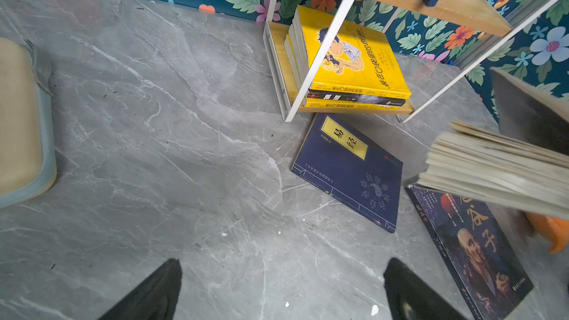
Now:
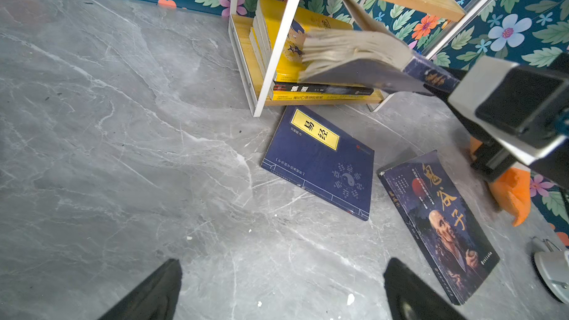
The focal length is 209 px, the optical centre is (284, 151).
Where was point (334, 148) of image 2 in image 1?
[363, 158]
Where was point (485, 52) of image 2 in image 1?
[526, 66]
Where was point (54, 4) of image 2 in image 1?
[111, 9]
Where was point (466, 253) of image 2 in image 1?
[497, 277]
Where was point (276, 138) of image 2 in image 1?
[306, 143]
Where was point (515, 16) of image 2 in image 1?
[563, 29]
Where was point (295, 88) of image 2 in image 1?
[328, 96]
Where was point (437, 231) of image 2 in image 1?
[466, 251]
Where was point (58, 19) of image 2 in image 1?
[114, 23]
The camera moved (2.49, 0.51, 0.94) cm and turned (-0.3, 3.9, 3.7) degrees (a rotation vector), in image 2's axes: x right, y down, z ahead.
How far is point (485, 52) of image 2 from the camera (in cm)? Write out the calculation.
In image 1: (526, 66)
Lens distortion: small, but non-square pixels can throw off triangulation
Depth by eye ≈ 65.2 cm
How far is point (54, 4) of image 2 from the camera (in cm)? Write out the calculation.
In image 1: (111, 9)
Lens distortion: small, but non-square pixels can throw off triangulation
Depth by eye ≈ 31.7 cm
